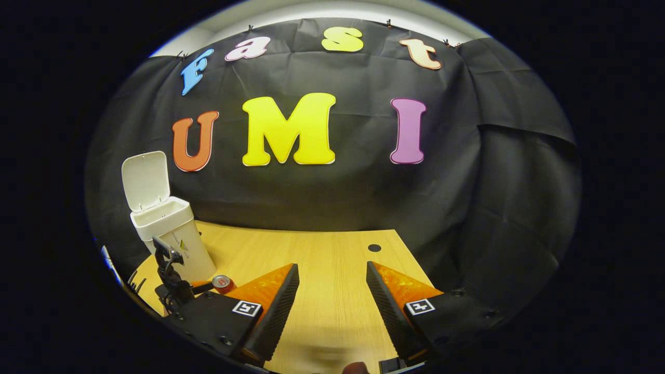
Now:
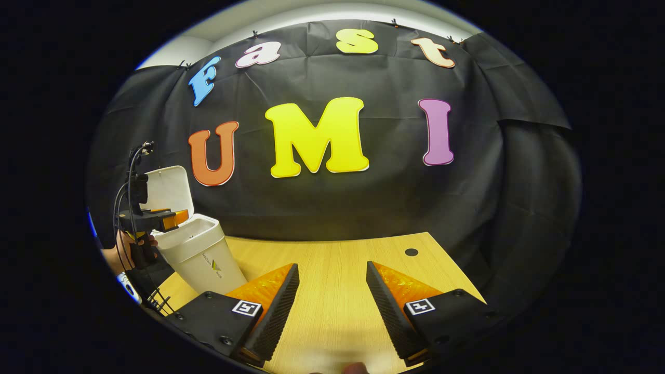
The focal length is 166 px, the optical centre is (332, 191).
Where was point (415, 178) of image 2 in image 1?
[381, 175]
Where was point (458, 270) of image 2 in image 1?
[420, 270]
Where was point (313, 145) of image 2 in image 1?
[283, 137]
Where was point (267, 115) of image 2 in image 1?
[244, 107]
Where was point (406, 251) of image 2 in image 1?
[369, 247]
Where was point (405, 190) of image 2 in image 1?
[370, 186]
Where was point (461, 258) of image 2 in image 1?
[430, 259]
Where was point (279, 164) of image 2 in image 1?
[250, 153]
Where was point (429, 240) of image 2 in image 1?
[394, 238]
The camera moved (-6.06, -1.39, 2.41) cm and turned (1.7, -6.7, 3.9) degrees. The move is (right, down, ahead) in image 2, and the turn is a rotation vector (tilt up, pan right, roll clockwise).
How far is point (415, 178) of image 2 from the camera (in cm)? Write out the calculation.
Match in image 1: (381, 175)
Lens distortion: too large to triangulate
Depth by eye ≈ 59.1 cm
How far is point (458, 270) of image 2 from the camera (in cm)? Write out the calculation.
Match in image 1: (420, 270)
Lens distortion: too large to triangulate
Depth by eye ≈ 41.0 cm
